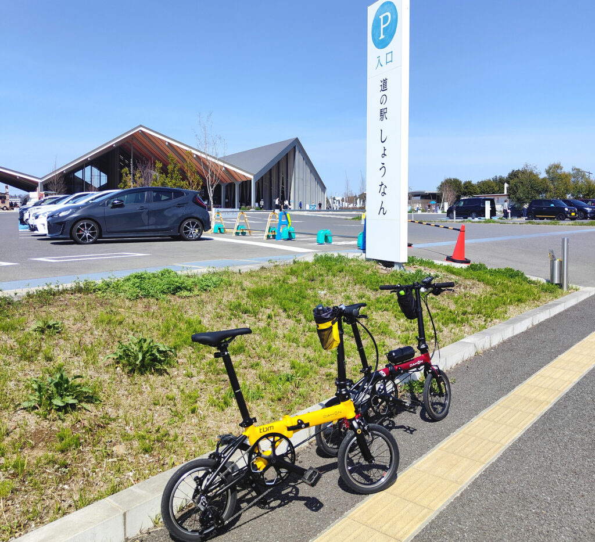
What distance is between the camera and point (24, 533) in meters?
2.58

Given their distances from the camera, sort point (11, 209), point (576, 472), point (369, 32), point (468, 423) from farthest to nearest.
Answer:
point (11, 209) → point (369, 32) → point (468, 423) → point (576, 472)

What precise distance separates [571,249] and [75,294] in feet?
51.2

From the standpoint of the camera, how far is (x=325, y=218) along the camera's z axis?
39875 millimetres

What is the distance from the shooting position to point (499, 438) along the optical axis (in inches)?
152

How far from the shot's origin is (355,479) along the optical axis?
10.3 ft

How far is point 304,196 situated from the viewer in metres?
66.9

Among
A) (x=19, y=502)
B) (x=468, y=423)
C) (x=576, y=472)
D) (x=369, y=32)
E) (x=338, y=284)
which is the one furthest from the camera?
(x=369, y=32)

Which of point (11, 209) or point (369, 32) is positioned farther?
point (11, 209)

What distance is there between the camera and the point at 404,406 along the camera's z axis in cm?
427

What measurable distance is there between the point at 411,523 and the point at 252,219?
31035 millimetres

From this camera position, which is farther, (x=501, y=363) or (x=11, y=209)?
(x=11, y=209)

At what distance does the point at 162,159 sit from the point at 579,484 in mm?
50459

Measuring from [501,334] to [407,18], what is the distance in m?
5.48

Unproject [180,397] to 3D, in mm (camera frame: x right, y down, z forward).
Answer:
(-949, 1022, 4121)

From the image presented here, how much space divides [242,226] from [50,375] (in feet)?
54.1

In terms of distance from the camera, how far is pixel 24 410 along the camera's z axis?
3.49 m

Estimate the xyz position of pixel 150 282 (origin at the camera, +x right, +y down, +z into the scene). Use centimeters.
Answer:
(-182, 14, 629)

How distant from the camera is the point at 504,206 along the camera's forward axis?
45219 mm

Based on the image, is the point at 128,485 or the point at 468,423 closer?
the point at 128,485

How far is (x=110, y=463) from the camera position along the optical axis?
323cm

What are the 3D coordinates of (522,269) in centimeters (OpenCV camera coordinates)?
(534, -3, 1205)

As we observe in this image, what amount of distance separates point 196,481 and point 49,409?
145cm
